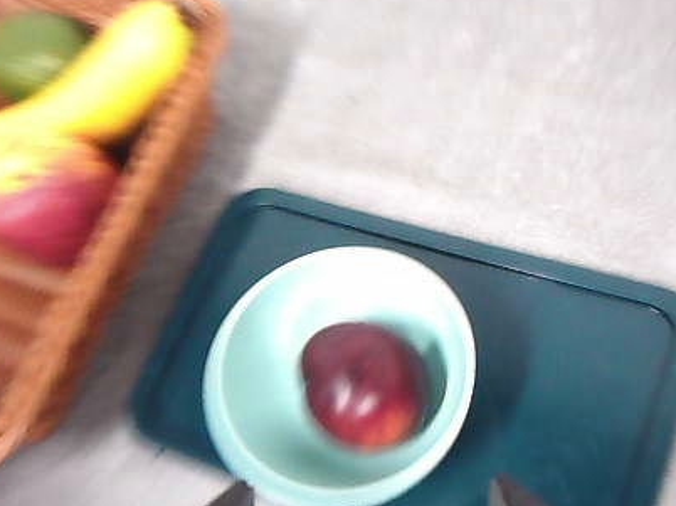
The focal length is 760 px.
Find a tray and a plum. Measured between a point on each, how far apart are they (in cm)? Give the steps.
Tray: at (591, 409), depth ≈ 36.0 cm
Plum: at (364, 384), depth ≈ 33.0 cm
Difference in the image plane ≈ 10.9 cm
Depth difference = 36.0 - 33.0 = 3.0 cm
Straight-line distance = √(difference in the image plane² + depth difference²) = √(10.9² + 3.0²) = 11.3 cm
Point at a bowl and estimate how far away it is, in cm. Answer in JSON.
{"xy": [258, 409], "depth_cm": 36.3}
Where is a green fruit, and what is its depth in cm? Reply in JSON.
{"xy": [32, 47], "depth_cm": 44.1}
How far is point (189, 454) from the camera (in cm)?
39.5
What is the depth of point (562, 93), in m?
0.43
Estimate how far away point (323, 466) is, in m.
0.35
